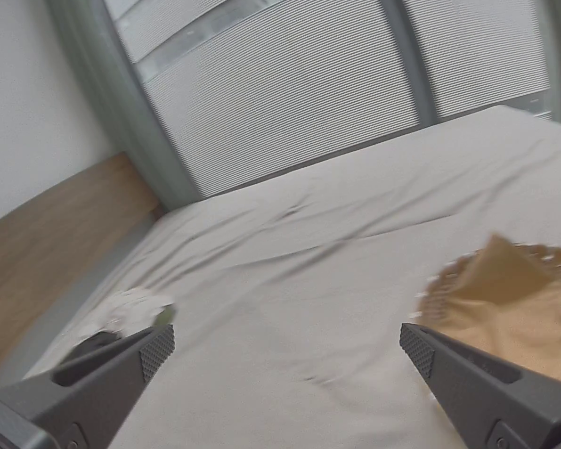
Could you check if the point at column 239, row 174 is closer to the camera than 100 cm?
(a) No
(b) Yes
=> a
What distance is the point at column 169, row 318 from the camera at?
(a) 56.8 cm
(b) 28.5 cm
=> a
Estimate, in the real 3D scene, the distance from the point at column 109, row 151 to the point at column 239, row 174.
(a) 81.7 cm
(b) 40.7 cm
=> a
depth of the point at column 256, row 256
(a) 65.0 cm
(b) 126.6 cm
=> a
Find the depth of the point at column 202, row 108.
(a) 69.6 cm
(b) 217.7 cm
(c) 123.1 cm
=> c
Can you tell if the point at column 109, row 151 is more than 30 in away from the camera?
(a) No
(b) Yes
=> b
